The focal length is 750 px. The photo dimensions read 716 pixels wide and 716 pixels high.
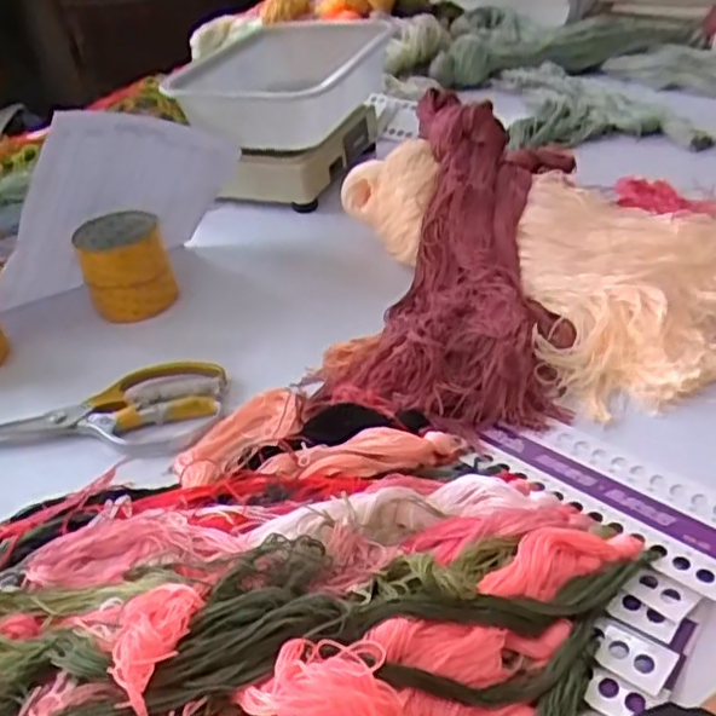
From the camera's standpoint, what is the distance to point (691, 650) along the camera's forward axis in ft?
1.261

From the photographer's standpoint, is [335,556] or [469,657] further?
[335,556]

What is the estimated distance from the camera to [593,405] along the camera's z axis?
54.2 centimetres

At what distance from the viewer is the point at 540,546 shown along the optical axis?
41.3cm

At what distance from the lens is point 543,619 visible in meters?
0.387

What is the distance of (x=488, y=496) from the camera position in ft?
1.487

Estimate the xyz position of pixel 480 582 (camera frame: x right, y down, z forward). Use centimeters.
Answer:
(6.6, 12.1, 40.1)

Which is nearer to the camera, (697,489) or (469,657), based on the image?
(469,657)

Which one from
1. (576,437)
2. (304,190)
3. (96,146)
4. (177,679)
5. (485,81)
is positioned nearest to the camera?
(177,679)

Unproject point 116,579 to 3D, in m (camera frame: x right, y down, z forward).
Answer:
(-0.129, 0.118, 0.398)

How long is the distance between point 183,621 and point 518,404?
0.953ft

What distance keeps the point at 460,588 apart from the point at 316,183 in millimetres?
615

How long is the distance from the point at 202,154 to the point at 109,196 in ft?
0.363

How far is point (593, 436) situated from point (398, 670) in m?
0.246

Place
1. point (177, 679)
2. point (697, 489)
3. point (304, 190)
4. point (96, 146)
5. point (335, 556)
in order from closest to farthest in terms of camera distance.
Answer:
point (177, 679), point (335, 556), point (697, 489), point (96, 146), point (304, 190)

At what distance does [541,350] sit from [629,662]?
25.6 centimetres

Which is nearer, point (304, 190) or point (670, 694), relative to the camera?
point (670, 694)

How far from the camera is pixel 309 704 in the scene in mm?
306

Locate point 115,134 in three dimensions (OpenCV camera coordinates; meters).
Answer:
(-0.222, -0.204, 0.683)

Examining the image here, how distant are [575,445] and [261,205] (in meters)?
0.535

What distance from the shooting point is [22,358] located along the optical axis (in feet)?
2.290

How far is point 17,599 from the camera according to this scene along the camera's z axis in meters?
0.394

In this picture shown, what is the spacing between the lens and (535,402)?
0.550 m
